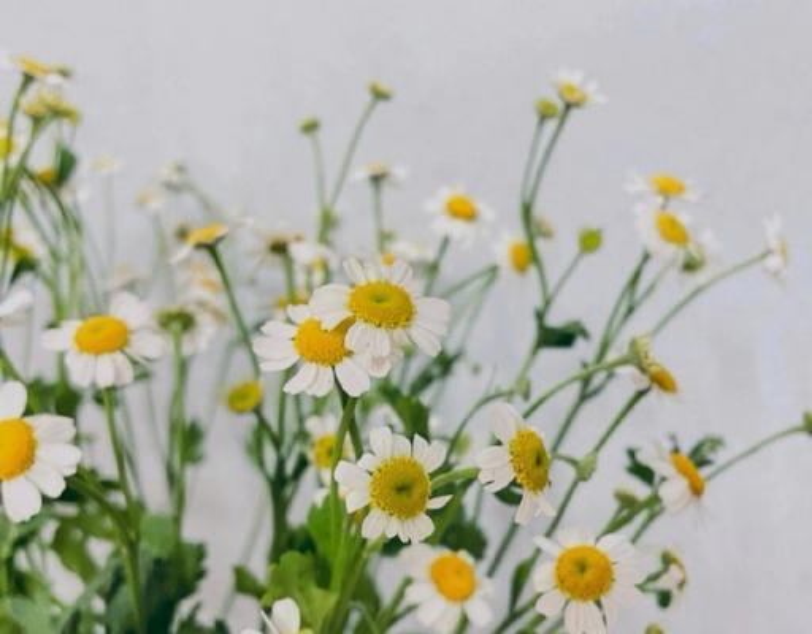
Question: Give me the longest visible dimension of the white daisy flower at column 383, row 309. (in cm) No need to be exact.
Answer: about 2cm

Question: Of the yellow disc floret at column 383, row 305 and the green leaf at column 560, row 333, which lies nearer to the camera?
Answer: the yellow disc floret

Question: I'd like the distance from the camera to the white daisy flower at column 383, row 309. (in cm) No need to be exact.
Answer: about 26cm

